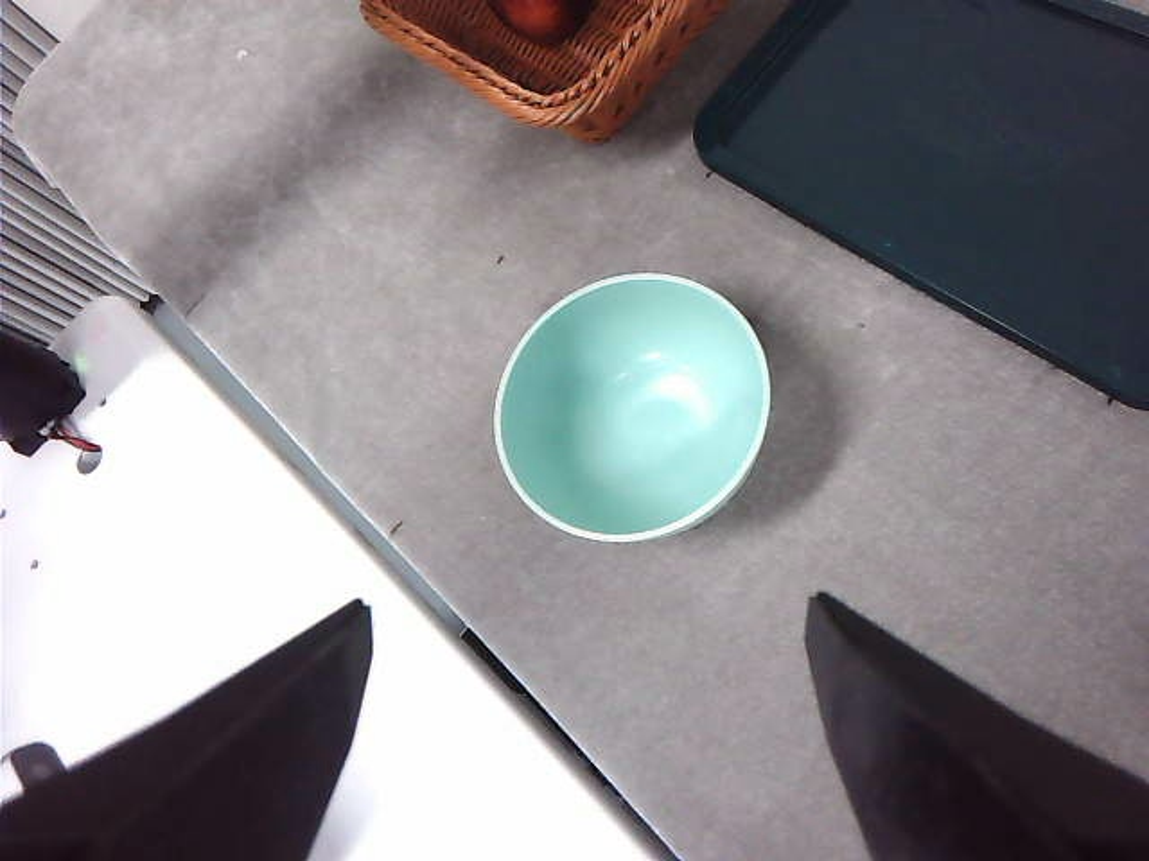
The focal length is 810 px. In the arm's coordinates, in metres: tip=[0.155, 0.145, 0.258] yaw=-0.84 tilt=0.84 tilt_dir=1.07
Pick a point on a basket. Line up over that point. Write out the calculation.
Basket: at (584, 85)
Spot straight below the gripper: (792, 723)
Offset right in the image ≈ -0.062 m
Offset up in the image ≈ 0.285 m
Image right, in the arm's axes = (cos(yaw), sin(yaw)) = (cos(-0.84), sin(-0.84)) = (0.667, -0.745)
Image up, in the arm's axes = (-sin(yaw), cos(yaw)) = (0.745, 0.667)
Move = offset right × image right + offset up × image up = -0.062 × (0.667, -0.745) + 0.285 × (0.745, 0.667) = (0.171, 0.236) m
New position = tip + move = (0.155, 0.145) + (0.171, 0.236) = (0.326, 0.381) m
Length of the move = √(0.171² + 0.236²) = 0.291 m
Lined up already (within 0.02 m)? 0.291 ≥ 0.02, so no
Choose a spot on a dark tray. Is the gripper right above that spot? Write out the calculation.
Dark tray: at (959, 139)
Spot straight below the gripper: (792, 723)
Offset right in the image ≈ 0.103 m
Offset up in the image ≈ 0.258 m
Image right, in the arm's axes = (cos(yaw), sin(yaw)) = (cos(-0.84), sin(-0.84)) = (0.667, -0.745)
Image up, in the arm's axes = (-sin(yaw), cos(yaw)) = (0.745, 0.667)
Move = offset right × image right + offset up × image up = 0.103 × (0.667, -0.745) + 0.258 × (0.745, 0.667) = (0.261, 0.095) m
New position = tip + move = (0.155, 0.145) + (0.261, 0.095) = (0.416, 0.240) m
Length of the move = √(0.261² + 0.095²) = 0.278 m
Lined up (within 0.02 m)? 0.278 ≥ 0.02, so no
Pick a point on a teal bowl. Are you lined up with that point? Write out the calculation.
Teal bowl: at (632, 404)
Spot straight below the gripper: (792, 723)
Offset right in the image ≈ -0.060 m
Offset up in the image ≈ 0.144 m
Image right, in the arm's axes = (cos(yaw), sin(yaw)) = (cos(-0.84), sin(-0.84)) = (0.667, -0.745)
Image up, in the arm's axes = (-sin(yaw), cos(yaw)) = (0.745, 0.667)
Move = offset right × image right + offset up × image up = -0.060 × (0.667, -0.745) + 0.144 × (0.745, 0.667) = (0.067, 0.141) m
New position = tip + move = (0.155, 0.145) + (0.067, 0.141) = (0.222, 0.286) m
Length of the move = √(0.067² + 0.141²) = 0.156 m
Lined up (within 0.02 m)? 0.156 ≥ 0.02, so no
